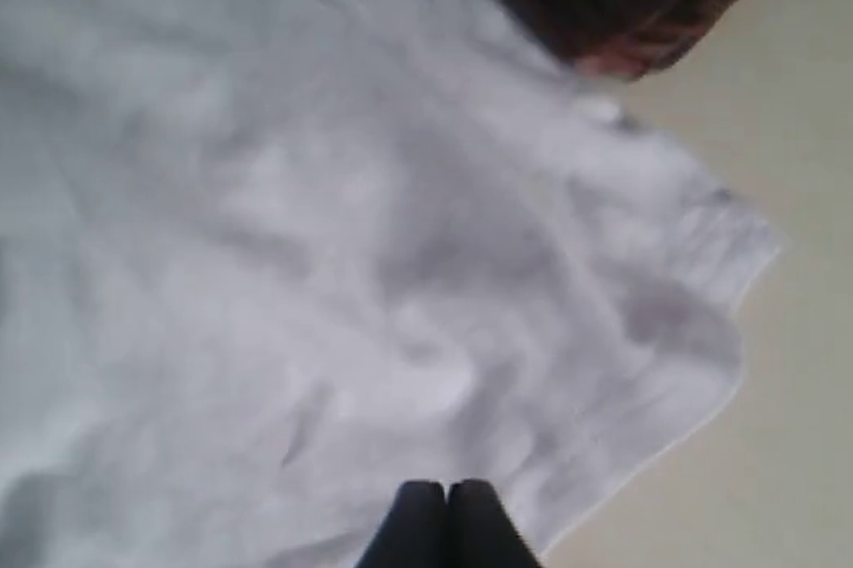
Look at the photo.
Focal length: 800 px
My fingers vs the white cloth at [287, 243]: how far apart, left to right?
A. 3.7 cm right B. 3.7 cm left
B
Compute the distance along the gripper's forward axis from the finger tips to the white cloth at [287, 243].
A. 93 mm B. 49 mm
A
